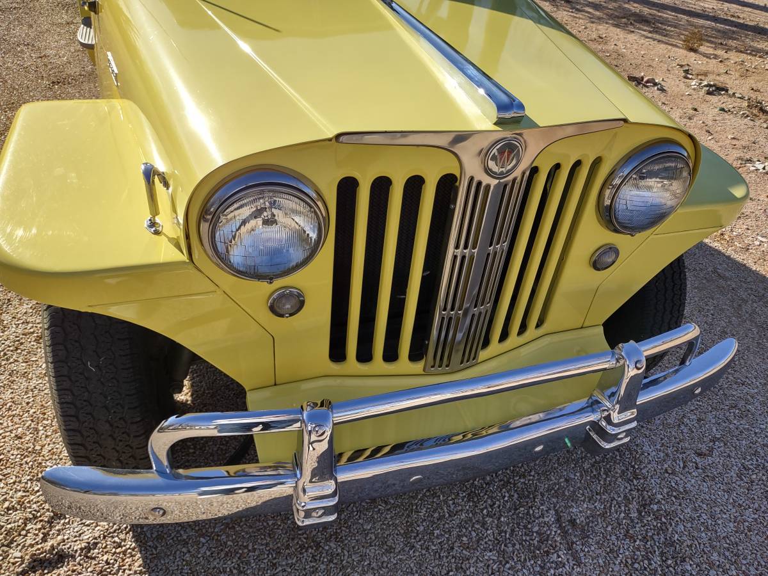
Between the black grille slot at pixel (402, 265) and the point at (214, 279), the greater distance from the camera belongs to the black grille slot at pixel (402, 265).
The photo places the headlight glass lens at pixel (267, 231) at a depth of 123 centimeters.
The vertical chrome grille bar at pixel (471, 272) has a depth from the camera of 141 centimeters.
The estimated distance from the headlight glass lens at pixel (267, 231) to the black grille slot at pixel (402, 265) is 34 centimeters.
